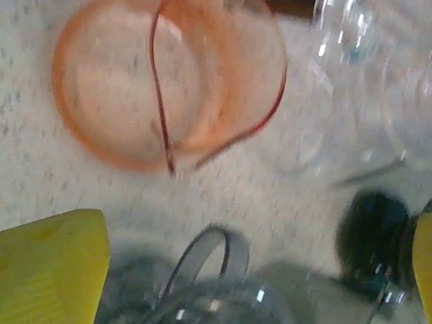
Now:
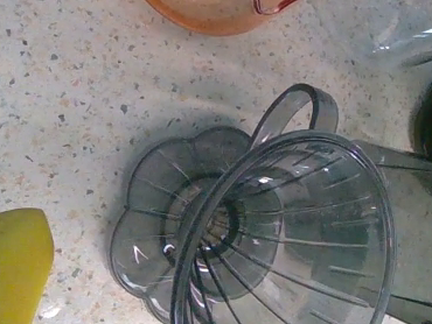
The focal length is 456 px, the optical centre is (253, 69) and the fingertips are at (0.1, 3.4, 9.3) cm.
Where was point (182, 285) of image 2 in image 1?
out of view
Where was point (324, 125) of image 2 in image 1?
[234, 269]
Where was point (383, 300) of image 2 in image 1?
out of view
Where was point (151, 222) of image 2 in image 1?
out of view
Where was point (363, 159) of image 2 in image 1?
[270, 301]
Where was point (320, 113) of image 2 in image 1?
[231, 257]
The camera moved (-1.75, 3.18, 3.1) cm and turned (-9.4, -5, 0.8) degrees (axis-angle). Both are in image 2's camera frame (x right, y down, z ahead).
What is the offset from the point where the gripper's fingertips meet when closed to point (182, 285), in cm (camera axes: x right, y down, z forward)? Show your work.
Match in image 1: out of view, so can't triangulate
Estimated depth ≈ 13.9 cm
Right of the camera = (x - centre x) * depth / focal length = (182 - 253) * 13.9 / 456 = -2.2 cm
Down from the camera = (y - centre y) * depth / focal length = (285 - 69) * 13.9 / 456 = 6.6 cm
Offset = (right, down, depth) - fingertips = (-2.2, 6.6, 13.9) - (0.1, 3.4, 9.3) = (-2.3, 3.2, 4.6) cm
If I closed now, would that point be between the fingertips? no
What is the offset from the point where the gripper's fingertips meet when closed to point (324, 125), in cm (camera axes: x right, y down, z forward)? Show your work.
Match in image 1: (234, 269)
Lens distortion: small
With the camera's turn undone = (234, 269) rotated by (9.4, 5, -0.8) degrees = (276, 185)
Shift in y = 185 - 125 = 60 px
Pixels from centre = 185 - 69 = 116 px
Depth = (focal length * move down - pixels from centre * move ahead) / shift = (456 * 3.18 - 116 * 3.1) / 60 = (1450.08 - 359.6) / 60 = 1090.48 / 60 = 18.2 cm
Right of the camera = (x - centre x) * depth / focal length = (324 - 253) * 18.2 / 456 = 2.8 cm
Down from the camera = (y - centre y) * depth / focal length = (125 - 69) * 18.2 / 456 = 2.2 cm
Offset = (right, down, depth) - fingertips = (2.8, 2.2, 18.2) - (0.1, 3.4, 9.3) = (2.7, -1.2, 8.9) cm
If I closed now, would that point be between the fingertips? no
